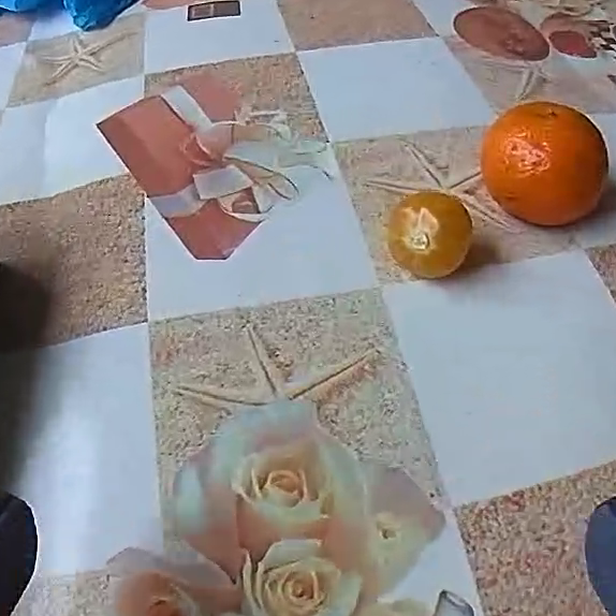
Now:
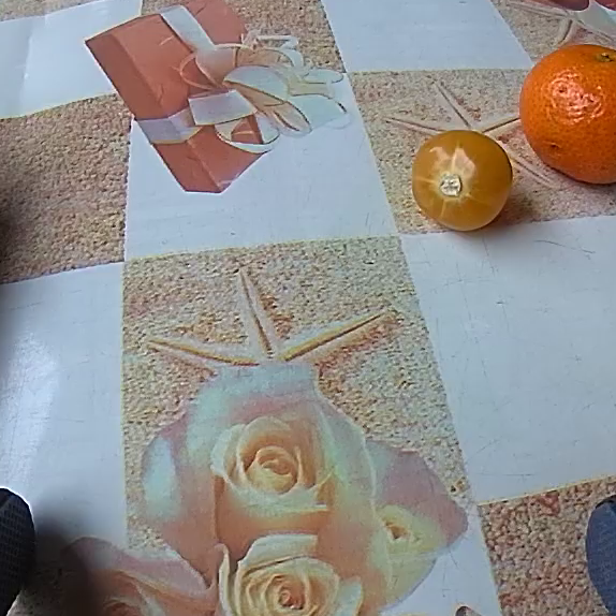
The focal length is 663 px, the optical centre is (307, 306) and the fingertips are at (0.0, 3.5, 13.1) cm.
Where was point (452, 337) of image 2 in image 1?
[427, 370]
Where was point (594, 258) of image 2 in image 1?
[551, 292]
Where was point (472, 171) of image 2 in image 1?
[436, 227]
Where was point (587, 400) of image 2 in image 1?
[546, 414]
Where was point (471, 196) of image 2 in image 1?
[437, 249]
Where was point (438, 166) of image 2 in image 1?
[408, 224]
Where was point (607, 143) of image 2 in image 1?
[557, 190]
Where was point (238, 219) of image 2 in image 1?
[243, 281]
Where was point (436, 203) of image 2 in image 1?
[408, 256]
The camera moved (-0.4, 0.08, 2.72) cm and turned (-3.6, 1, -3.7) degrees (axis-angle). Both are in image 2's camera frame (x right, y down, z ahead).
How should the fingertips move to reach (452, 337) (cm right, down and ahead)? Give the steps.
In image 1: (427, 370)
Lens distortion: small
With the camera's turn undone = (427, 370) rotated by (3.6, -1, 3.7) degrees = (412, 335)
Shift in x = 412 − 452 = -40 px
Pixels from centre = 412 − 307 = 105 px
Depth = (focal length × move right − pixels from centre × move ahead) / shift = (663 × (-0.4) − 105 × 2.72) / (-40) = (-265.2 − 285.6) / (-40) = -550.8 / (-40) = 13.8 cm
Right of the camera = (x − centre x) × depth / focal length = (452 − 307) × 13.8 / 663 = 3.0 cm
Down from the camera = (y − centre y) × depth / focal length = (337 − 306) × 13.8 / 663 = 0.6 cm
Offset = (right, down, depth) − fingertips = (3.0, 0.6, 13.8) − (0.0, 3.5, 13.1) = (3.0, -2.9, 0.7) cm
Between the fingers? no
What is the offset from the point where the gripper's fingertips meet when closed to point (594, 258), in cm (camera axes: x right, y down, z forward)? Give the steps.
In image 1: (551, 292)
Lens distortion: too large to triangulate
Depth by eye ≈ 14.9 cm
Right of the camera ≈ 6.9 cm
Down from the camera ≈ -1.2 cm
Offset = (right, down, depth) − fingertips = (6.9, -1.2, 14.9) − (0.0, 3.5, 13.1) = (6.9, -4.7, 1.8) cm
Between the fingers? no
